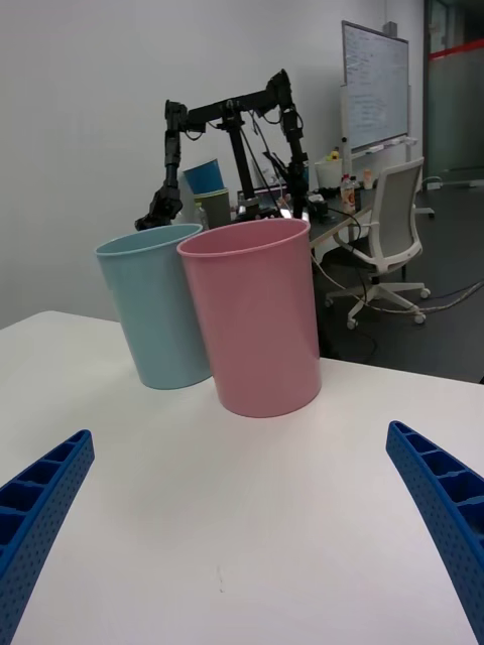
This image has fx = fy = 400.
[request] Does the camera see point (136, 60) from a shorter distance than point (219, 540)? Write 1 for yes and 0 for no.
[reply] 0
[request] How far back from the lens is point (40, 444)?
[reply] The depth is 53.9 centimeters.
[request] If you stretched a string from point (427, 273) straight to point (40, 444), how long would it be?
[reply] Around 325.0 centimeters, point to point.
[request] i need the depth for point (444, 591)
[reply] Estimated at 28.6 centimeters.
